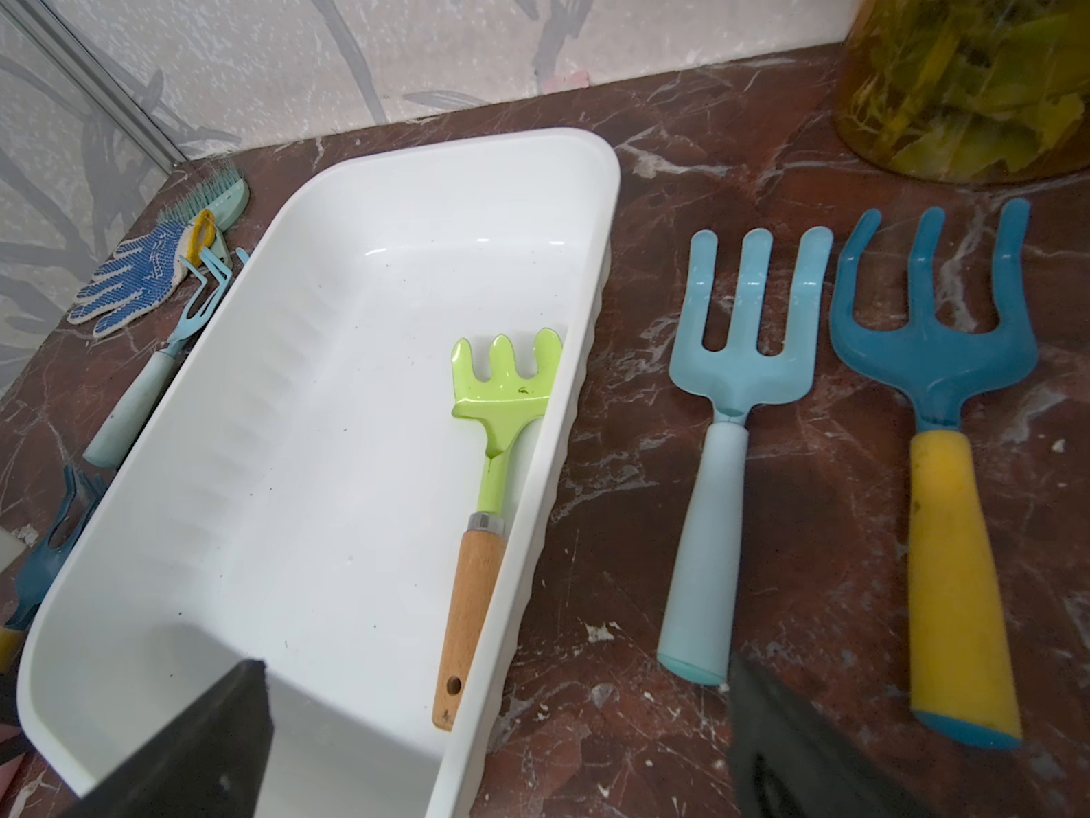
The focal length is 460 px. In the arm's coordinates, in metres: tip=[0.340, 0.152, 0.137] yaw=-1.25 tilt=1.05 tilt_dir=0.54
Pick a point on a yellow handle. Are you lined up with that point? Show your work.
Yellow handle: pixel (963, 688)
Spot straight below the gripper: (601, 699)
Error right in the image: about 0.119 m
Error up in the image: about 0.003 m
Image right, in the arm's axes = (cos(yaw), sin(yaw)) = (cos(-1.25), sin(-1.25)) = (0.315, -0.949)
Image up, in the arm's axes = (-sin(yaw), cos(yaw)) = (0.949, 0.315)
Move = error right * image right + error up * image up = 0.119 * (0.315, -0.949) + 0.003 * (0.949, 0.315) = (0.040, -0.112) m
New position = tip + move = (0.340, 0.152) + (0.040, -0.112) = (0.380, 0.040) m
Distance to move = sqrt(0.040^2 + (-0.112)^2) = 0.119 m
Lined up (within 0.02 m)? 0.119 >= 0.02, so no
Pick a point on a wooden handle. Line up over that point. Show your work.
Wooden handle: pixel (482, 544)
Spot straight below the gripper: (601, 699)
Error right in the image: about -0.047 m
Error up in the image: about 0.060 m
Image right, in the arm's axes = (cos(yaw), sin(yaw)) = (cos(-1.25), sin(-1.25)) = (0.315, -0.949)
Image up, in the arm's axes = (-sin(yaw), cos(yaw)) = (0.949, 0.315)
Move = error right * image right + error up * image up = -0.047 * (0.315, -0.949) + 0.060 * (0.949, 0.315) = (0.042, 0.064) m
New position = tip + move = (0.340, 0.152) + (0.042, 0.064) = (0.382, 0.216) m
Distance to move = sqrt(0.042^2 + 0.064^2) = 0.077 m
Lined up to begin with (within 0.02 m)? 0.077 >= 0.02, so no
